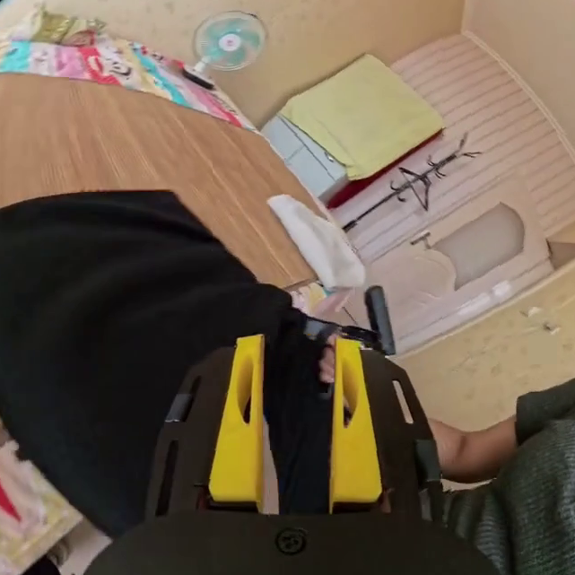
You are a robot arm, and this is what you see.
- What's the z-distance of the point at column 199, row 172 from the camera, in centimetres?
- About 65.3 centimetres.
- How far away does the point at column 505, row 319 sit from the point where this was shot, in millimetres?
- About 1324 millimetres.
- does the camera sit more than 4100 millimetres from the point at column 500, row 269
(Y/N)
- N.
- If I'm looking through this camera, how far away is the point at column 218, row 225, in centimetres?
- About 57.5 centimetres.
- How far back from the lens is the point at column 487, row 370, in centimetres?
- About 104.0 centimetres.
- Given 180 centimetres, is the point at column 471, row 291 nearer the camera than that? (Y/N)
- N.
